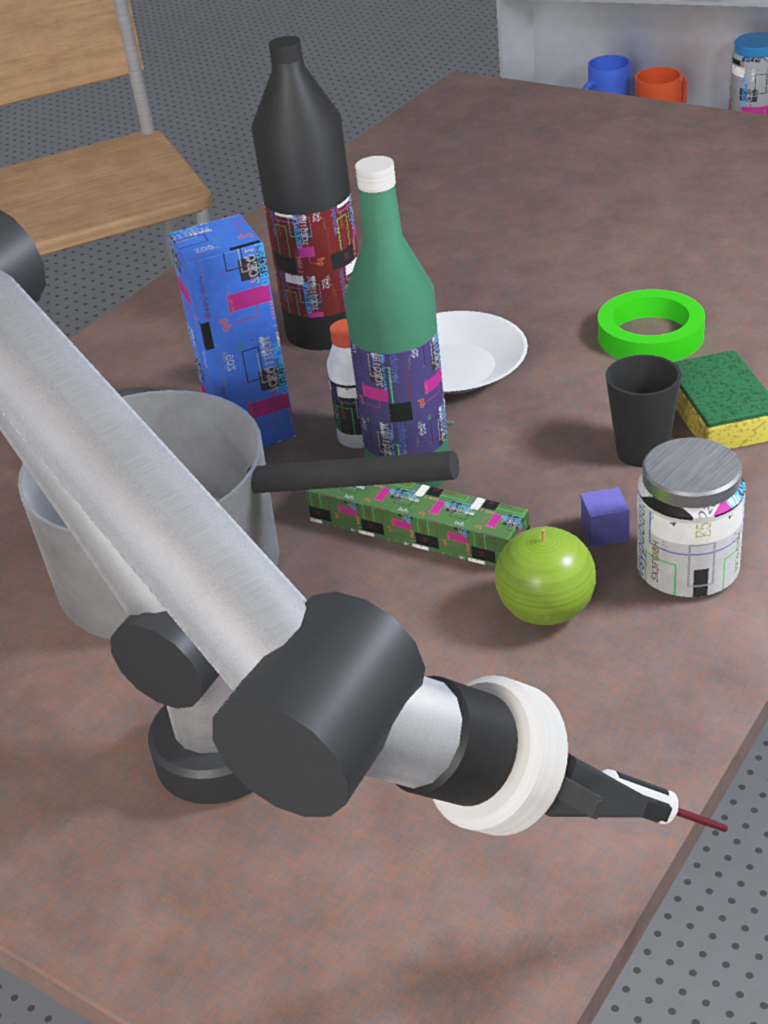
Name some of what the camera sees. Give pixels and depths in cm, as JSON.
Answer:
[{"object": "box", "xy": [422, 518], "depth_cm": 117.4}, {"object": "sponge", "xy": [723, 400], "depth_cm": 126.2}]

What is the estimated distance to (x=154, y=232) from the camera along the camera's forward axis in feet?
12.307

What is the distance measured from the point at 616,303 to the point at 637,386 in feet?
0.668

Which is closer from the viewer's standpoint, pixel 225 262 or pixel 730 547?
pixel 730 547

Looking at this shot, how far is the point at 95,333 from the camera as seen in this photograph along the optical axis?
154.6cm

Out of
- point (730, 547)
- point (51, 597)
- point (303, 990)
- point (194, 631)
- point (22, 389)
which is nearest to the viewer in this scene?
point (194, 631)

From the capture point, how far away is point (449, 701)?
2.288ft

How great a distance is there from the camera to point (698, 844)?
79.25 inches

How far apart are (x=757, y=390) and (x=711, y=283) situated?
263mm

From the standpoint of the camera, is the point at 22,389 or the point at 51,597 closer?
the point at 22,389

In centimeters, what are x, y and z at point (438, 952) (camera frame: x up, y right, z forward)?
(-27.7, 3.4, 88.3)

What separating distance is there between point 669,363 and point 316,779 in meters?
0.705

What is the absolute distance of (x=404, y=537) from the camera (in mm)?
1198

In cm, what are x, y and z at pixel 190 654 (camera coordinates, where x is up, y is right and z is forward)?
(-9.2, -12.5, 90.5)

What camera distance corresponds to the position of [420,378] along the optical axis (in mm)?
1187

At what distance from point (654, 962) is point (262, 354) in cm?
106.0

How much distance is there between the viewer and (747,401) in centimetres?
125.7

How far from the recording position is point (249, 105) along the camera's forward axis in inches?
172.76
